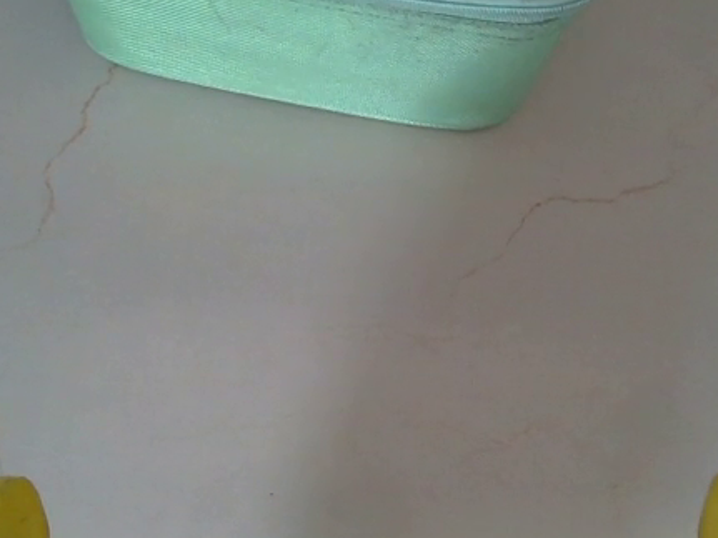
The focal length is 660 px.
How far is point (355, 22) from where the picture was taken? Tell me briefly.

In this image, the depth of point (355, 22) is roughly 247 mm.

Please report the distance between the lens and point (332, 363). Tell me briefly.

In camera coordinates, point (332, 363) has a depth of 276 mm.

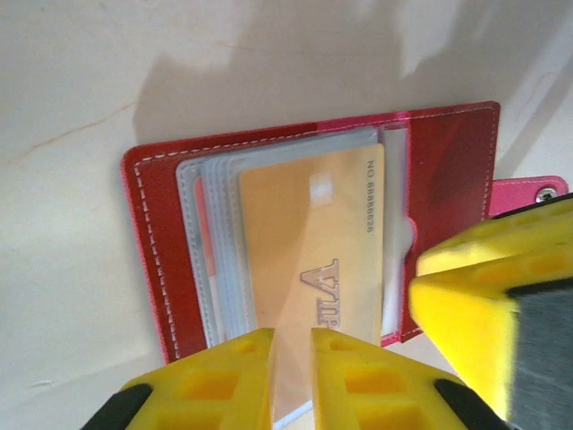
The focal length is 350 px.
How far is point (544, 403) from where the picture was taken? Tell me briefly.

In this image, the depth of point (544, 403) is roughly 85 mm.

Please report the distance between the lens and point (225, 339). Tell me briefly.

In camera coordinates, point (225, 339) has a depth of 110 mm.

